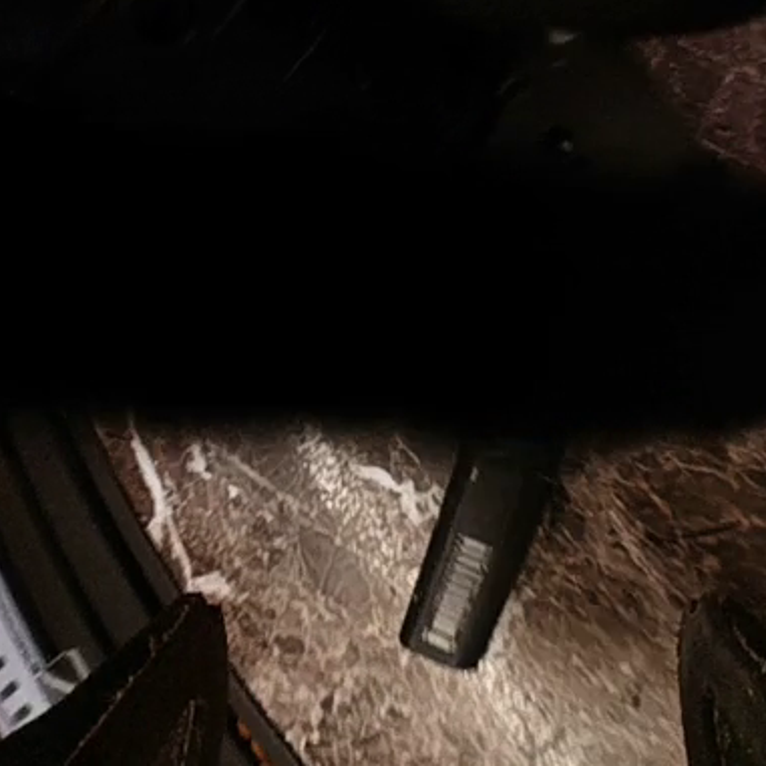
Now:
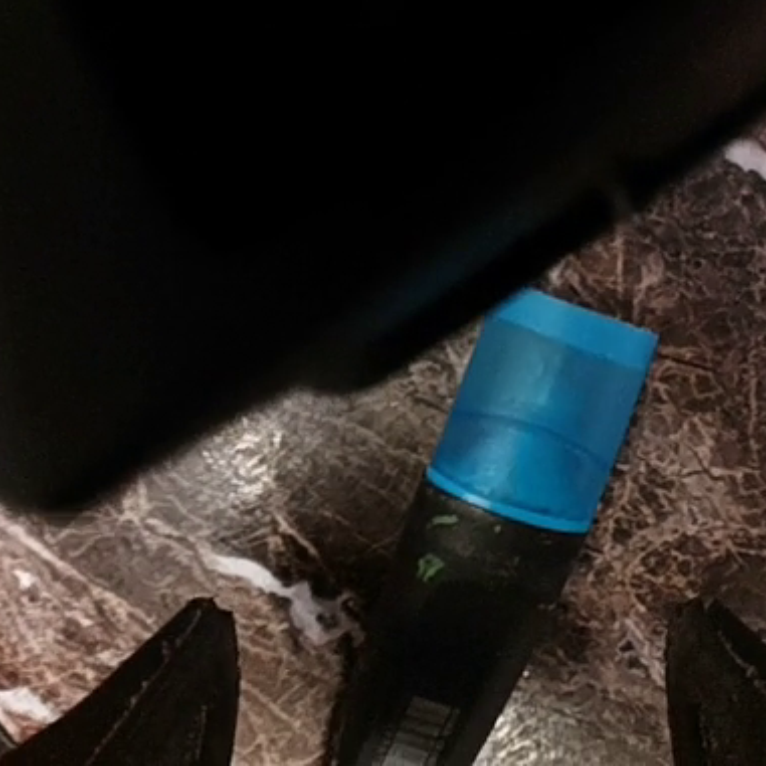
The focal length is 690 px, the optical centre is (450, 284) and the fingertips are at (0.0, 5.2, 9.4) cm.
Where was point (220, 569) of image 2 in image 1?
[360, 475]
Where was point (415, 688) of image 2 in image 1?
[464, 534]
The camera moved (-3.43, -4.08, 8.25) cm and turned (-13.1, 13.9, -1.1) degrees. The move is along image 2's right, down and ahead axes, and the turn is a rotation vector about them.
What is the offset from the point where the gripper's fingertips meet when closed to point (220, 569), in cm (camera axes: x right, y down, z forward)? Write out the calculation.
Match in image 1: (360, 475)
Lens distortion: too large to triangulate
Depth by eye: about 11.1 cm
Right of the camera: about -4.1 cm
Down from the camera: about 5.1 cm
Offset = (right, down, depth) - fingertips = (-4.1, 5.1, 11.1) - (0.0, 5.2, 9.4) = (-4.1, -0.1, 1.7) cm
Between the fingers? no
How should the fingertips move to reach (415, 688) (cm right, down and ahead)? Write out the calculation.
Match in image 1: (464, 534)
Lens distortion: too large to triangulate
Depth by eye: about 9.9 cm
Right of the camera: about -0.6 cm
Down from the camera: about 6.6 cm
Offset = (right, down, depth) - fingertips = (-0.6, 6.6, 9.9) - (0.0, 5.2, 9.4) = (-0.6, 1.4, 0.5) cm
Between the fingers? maybe
